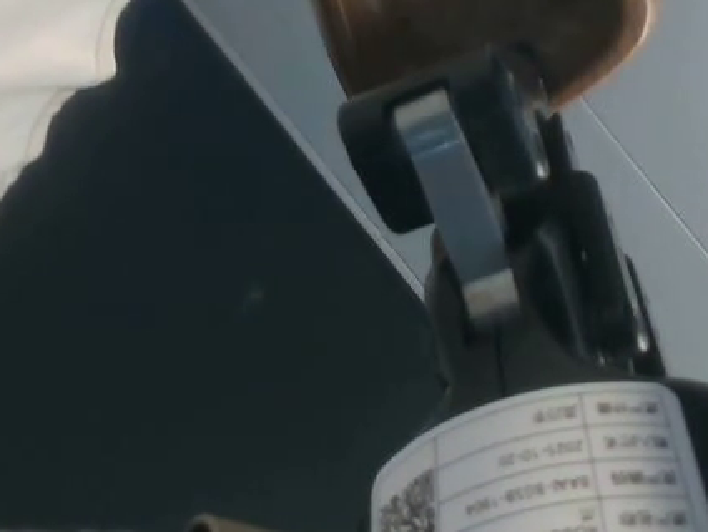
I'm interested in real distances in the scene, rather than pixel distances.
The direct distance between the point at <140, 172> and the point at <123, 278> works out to 0.115 m.
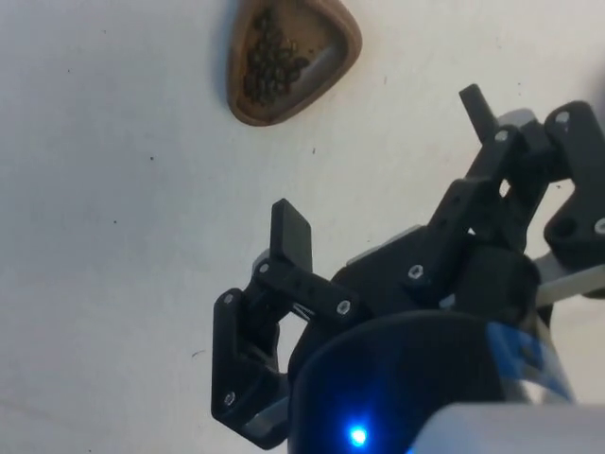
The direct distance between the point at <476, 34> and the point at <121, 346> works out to 0.405 m.
